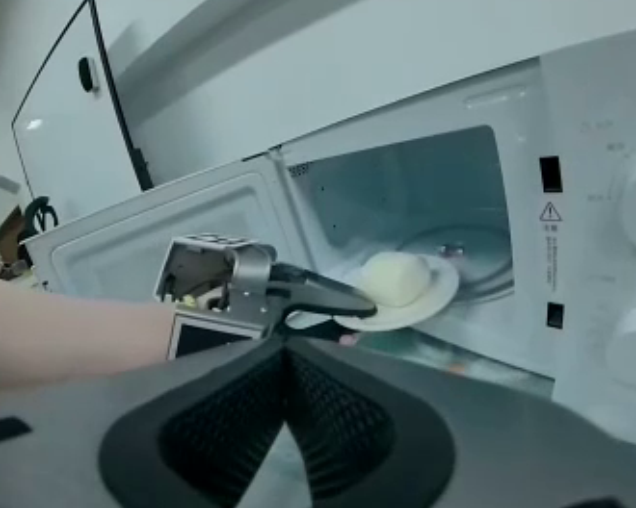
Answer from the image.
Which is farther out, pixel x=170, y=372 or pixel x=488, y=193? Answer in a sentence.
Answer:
Comparing how far pixel x=170, y=372 and pixel x=488, y=193 are from the camera, the farther is pixel x=488, y=193.
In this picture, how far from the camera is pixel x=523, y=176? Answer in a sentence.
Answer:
From the lens, pixel x=523, y=176 is about 16.4 centimetres away.
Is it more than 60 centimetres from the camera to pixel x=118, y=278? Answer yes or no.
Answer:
No
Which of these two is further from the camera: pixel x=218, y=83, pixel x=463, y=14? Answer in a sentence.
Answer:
Of pixel x=218, y=83 and pixel x=463, y=14, the more remote from the camera is pixel x=218, y=83.
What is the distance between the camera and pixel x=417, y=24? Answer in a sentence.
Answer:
The estimated depth of pixel x=417, y=24 from the camera is 58.5 centimetres.
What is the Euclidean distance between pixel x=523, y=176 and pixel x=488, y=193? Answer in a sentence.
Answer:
The actual distance between pixel x=523, y=176 and pixel x=488, y=193 is close to 32.2 centimetres.
